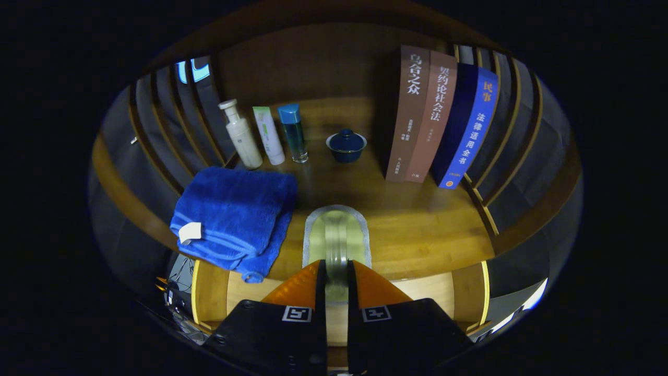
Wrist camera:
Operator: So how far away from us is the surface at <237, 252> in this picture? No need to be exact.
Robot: 17 cm
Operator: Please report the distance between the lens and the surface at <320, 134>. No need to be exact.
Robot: 39 cm
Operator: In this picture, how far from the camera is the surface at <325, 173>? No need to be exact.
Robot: 32 cm
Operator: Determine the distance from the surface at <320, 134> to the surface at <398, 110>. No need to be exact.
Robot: 24 cm
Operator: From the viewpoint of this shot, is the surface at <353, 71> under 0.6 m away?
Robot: Yes
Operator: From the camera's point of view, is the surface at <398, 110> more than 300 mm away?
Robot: No
